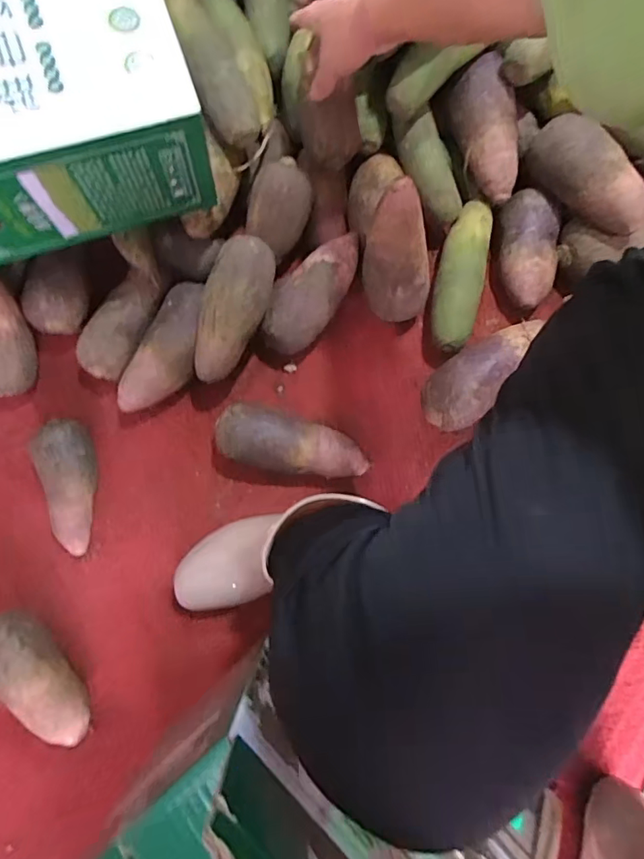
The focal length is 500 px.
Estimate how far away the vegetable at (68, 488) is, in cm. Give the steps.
Endpoints: (50, 420), (87, 552)
Actual size ≈ 16.0 cm
Size in pixels = √((87 − 50)² + (552 − 420)²) = 137 px
Depth = focal length × actual size ÷ size in pixels = 500 × 16.0 ÷ 137 = 58.4 cm
